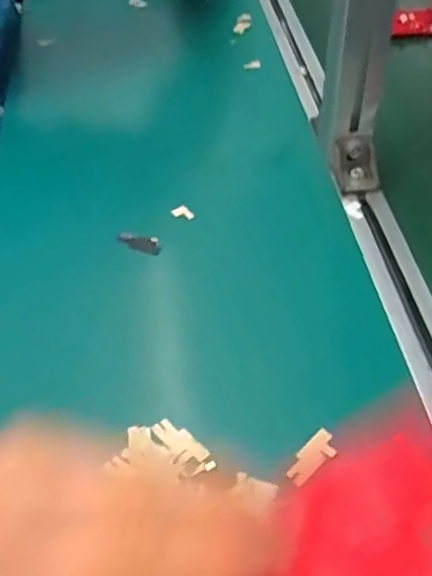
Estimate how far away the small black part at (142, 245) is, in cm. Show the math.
Endpoints: (118, 240), (161, 246)
Real span: about 3.6 cm
Apparent span = sqrt((161 - 118)^2 + (246 - 240)^2) = 43 px
Focal length: about 650 px
Distance = focal length * real span / apparent span = 650 * 3.6 / 43 = 54.4 cm
